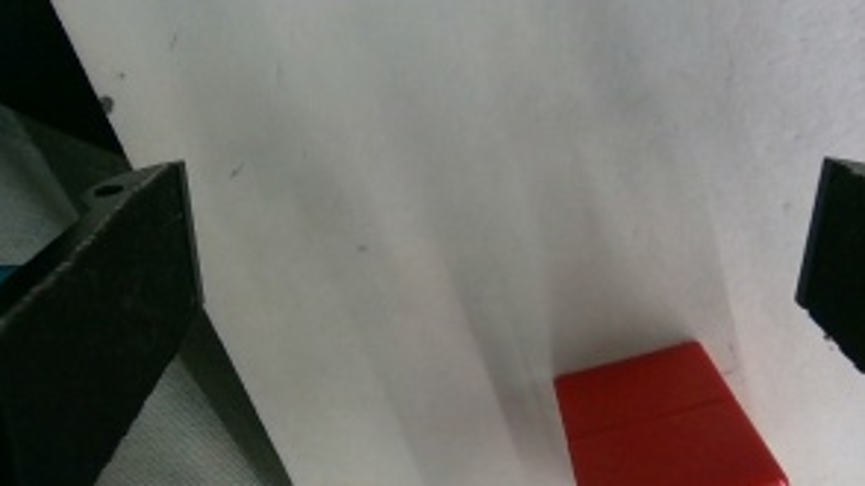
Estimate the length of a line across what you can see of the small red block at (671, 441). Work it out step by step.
Actual span ≈ 3.1 cm
Edge pixels: (571, 464), (752, 423)
Span in the image = √((752 - 571)² + (464 - 423)²) = 186 px
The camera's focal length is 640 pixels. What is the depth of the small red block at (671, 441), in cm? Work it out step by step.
Depth = focal length × actual span / span in the image = 640 × 3.1 / 186 = 10.7 cm
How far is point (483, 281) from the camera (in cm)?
12.8
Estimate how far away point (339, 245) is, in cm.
12.7
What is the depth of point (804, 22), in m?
0.114
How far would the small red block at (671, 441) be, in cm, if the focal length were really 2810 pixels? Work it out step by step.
Depth = focal length × actual span / span in the image = 2810 × 3.1 / 186 = 46.8 cm
